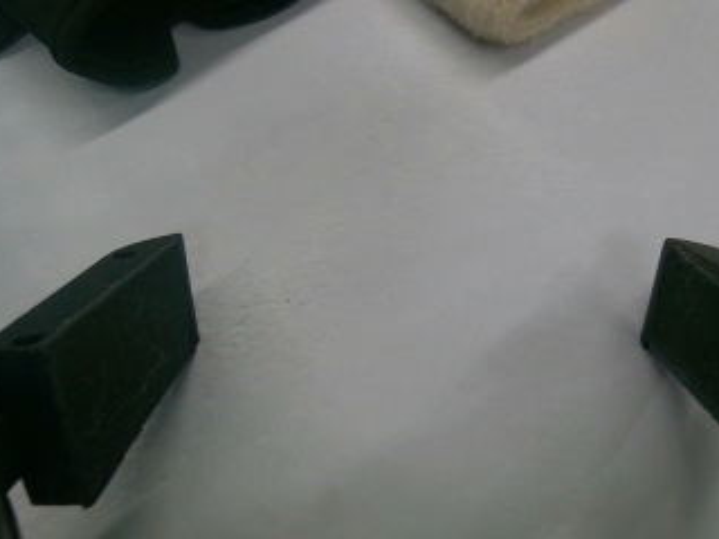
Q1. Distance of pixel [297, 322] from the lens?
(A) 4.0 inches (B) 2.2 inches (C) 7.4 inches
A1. (A) 4.0 inches

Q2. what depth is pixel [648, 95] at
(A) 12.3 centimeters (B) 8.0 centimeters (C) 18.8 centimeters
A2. (A) 12.3 centimeters

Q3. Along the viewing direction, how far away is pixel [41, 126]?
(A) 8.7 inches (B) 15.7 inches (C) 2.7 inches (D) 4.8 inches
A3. (D) 4.8 inches

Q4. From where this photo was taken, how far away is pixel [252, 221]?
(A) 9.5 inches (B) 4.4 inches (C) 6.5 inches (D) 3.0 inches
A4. (B) 4.4 inches

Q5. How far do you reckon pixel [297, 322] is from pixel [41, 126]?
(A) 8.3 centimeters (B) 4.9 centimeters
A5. (A) 8.3 centimeters

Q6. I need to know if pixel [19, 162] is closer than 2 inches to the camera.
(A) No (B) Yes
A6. (A) No

